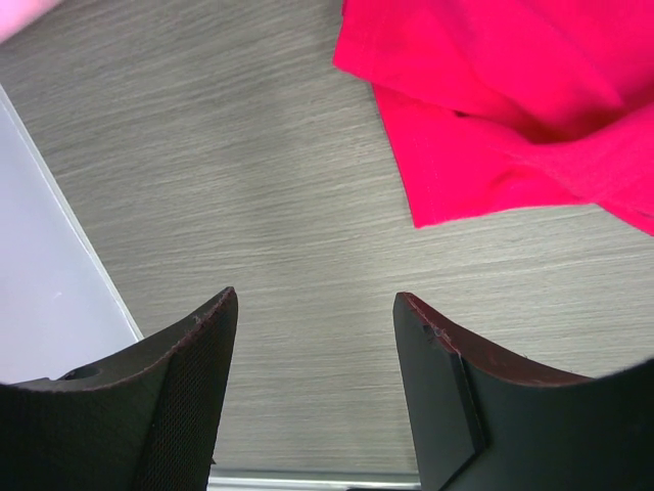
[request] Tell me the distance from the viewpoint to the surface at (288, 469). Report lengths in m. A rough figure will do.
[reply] 0.45 m
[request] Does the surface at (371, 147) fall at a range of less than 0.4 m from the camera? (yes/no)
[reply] Yes
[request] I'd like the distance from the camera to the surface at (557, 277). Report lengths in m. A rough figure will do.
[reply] 0.28 m
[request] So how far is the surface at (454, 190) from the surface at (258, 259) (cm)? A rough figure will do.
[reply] 16 cm
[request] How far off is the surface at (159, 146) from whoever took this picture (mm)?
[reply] 294 mm
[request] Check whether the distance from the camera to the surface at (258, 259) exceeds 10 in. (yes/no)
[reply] Yes
